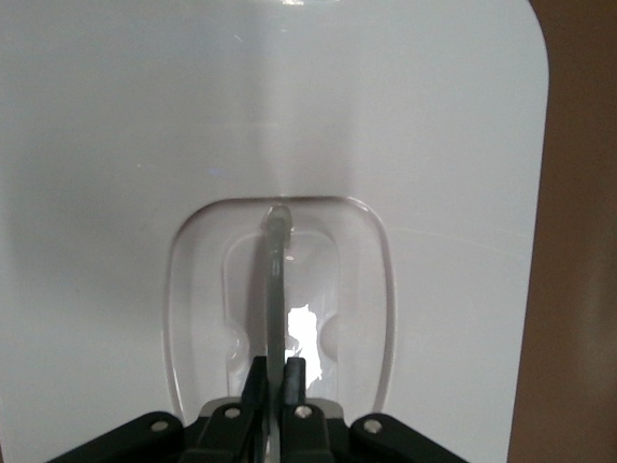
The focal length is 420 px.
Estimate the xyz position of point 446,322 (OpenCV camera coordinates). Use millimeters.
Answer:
(77, 51, 230)

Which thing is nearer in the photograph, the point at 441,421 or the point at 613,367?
the point at 441,421

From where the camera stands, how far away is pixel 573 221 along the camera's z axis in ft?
1.406

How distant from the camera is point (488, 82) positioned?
20.1 centimetres

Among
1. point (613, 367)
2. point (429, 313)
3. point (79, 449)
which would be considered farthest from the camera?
point (613, 367)

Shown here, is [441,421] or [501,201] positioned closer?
[501,201]

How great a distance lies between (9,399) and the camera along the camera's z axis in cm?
19.6

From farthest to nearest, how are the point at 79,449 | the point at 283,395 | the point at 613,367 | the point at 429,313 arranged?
the point at 613,367 > the point at 429,313 > the point at 283,395 > the point at 79,449

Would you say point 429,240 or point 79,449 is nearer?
point 79,449

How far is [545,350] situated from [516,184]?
12.55 inches

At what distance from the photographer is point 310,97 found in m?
0.194

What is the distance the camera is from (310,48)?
0.614 feet

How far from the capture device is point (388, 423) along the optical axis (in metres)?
0.109

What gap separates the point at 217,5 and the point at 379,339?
0.183m

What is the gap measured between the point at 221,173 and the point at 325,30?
7.9 centimetres

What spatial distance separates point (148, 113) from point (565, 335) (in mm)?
477

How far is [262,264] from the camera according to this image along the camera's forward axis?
0.674 feet

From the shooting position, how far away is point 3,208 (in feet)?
0.589

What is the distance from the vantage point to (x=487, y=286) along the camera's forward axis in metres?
0.229

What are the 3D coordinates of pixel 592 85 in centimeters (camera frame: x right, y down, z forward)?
(26.1, -13.4, 38.4)

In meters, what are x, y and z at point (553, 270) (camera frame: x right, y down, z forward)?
(0.257, 0.041, 0.436)

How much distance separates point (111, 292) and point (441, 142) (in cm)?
17.9

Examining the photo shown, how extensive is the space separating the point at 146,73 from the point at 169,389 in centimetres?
15.4
